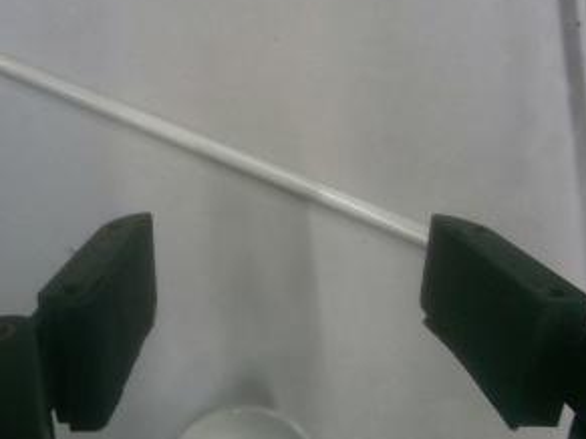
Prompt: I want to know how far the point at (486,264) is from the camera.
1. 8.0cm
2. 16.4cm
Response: 1

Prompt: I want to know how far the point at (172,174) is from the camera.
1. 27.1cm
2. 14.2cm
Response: 2

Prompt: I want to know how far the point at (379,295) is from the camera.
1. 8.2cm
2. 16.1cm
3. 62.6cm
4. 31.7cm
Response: 2

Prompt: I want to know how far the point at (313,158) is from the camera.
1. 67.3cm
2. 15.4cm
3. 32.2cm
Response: 2

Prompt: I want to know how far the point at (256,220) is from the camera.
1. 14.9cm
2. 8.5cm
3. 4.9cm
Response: 1

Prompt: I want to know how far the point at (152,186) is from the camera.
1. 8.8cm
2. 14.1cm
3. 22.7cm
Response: 2

